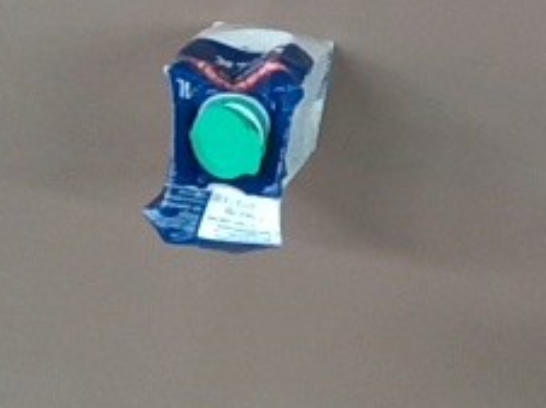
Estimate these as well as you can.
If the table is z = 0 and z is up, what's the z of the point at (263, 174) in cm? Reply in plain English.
Its height is 20.1 cm.
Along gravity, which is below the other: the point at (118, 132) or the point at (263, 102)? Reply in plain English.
It's the point at (118, 132).
